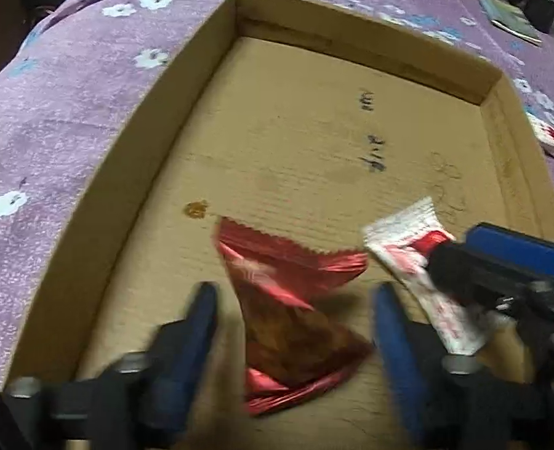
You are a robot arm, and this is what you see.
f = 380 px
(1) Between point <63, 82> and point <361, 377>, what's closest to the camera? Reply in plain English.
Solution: For point <63, 82> versus point <361, 377>, closer to the camera is point <361, 377>.
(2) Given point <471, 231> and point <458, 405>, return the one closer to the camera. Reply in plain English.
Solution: Measured from the camera, the closer of point <471, 231> and point <458, 405> is point <458, 405>.
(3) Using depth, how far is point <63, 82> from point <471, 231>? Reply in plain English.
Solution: Between point <63, 82> and point <471, 231>, the distance is 23.3 centimetres.
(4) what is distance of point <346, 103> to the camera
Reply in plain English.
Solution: The camera's distance to point <346, 103> comes out to 22.0 centimetres.
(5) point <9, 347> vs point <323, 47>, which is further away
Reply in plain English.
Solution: Of the two, point <9, 347> and point <323, 47>, the farther is point <323, 47>.
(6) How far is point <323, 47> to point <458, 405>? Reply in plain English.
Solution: A string stretched from point <323, 47> to point <458, 405> would measure 24.2 centimetres.
